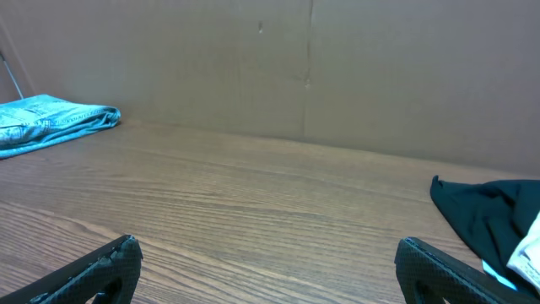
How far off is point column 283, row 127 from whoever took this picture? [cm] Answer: 64.7 centimetres
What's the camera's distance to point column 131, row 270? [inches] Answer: 3.5 inches
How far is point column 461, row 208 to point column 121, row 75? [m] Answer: 0.782 metres
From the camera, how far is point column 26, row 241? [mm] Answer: 339 millimetres
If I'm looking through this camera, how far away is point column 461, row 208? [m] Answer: 0.407 metres
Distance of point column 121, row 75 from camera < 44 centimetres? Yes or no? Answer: no
